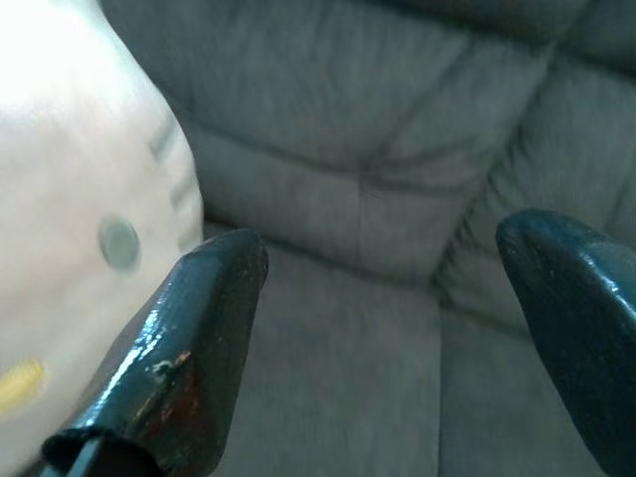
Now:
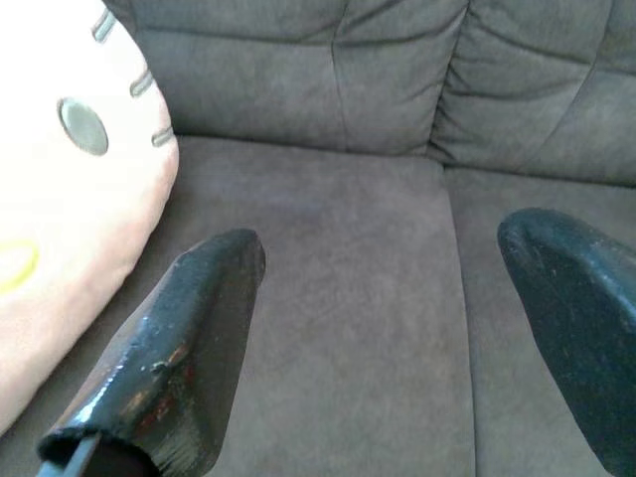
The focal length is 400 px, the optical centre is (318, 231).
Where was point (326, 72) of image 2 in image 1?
[351, 200]
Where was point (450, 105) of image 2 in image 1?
[457, 253]
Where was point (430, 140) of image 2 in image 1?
[433, 278]
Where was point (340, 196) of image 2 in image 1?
[339, 319]
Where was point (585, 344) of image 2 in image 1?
on the gripper
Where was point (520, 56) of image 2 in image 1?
hidden
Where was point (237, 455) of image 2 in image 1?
out of view
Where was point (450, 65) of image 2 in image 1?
[464, 219]
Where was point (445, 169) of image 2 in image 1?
[442, 309]
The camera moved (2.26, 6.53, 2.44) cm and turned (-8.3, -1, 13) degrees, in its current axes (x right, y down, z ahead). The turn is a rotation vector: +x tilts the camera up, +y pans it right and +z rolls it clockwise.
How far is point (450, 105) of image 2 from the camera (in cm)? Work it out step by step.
Same point in image 1: (457, 253)
Lens distortion: small
With the camera's turn undone = (457, 253) rotated by (8.3, 1, -13) degrees = (461, 162)
Shift in y = 162 − 105 = 57 px
Pixels from centre = 162 − 231 = -69 px
Depth = (focal length × move down − pixels from centre × move ahead) ÷ shift = (400 × 6.53 − (-69) × 2.44) ÷ 57 = (2612 − (-168.36)) ÷ 57 = 2780.36 ÷ 57 = 48.8 cm
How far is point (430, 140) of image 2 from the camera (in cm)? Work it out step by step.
Same point in image 1: (433, 278)
Lens distortion: small
With the camera's turn undone = (433, 278) rotated by (8.3, 1, -13) degrees = (441, 193)
Shift in y = 193 − 140 = 53 px
Pixels from centre = 193 − 231 = -38 px
Depth = (focal length × move down − pixels from centre × move ahead) ÷ shift = (400 × 6.53 − (-38) × 2.44) ÷ 53 = (2612 − (-92.72)) ÷ 53 = 2704.72 ÷ 53 = 51.0 cm
